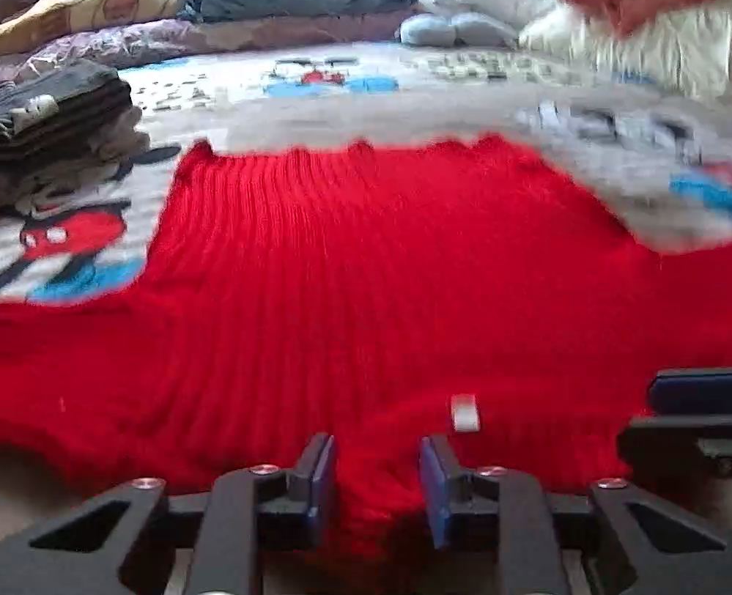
depth of the small white tag located at column 464, row 412:
174 mm.
depth of the bedspread located at column 449, row 91:
671 mm.
depth of the red ribbed knit sweater located at column 361, row 289:
245 mm.
depth of the spot at pixel column 359, row 48:
1047 mm.
depth of the spot at pixel column 585, row 295:
240 mm.
depth of the spot at pixel column 69, row 407:
178 mm.
farther target (the spot at pixel column 412, row 322, the spot at pixel column 504, row 26):
The spot at pixel column 504, row 26.
direct distance the red ribbed knit sweater located at column 361, row 289–the bedspread located at column 449, row 91:
513 mm.
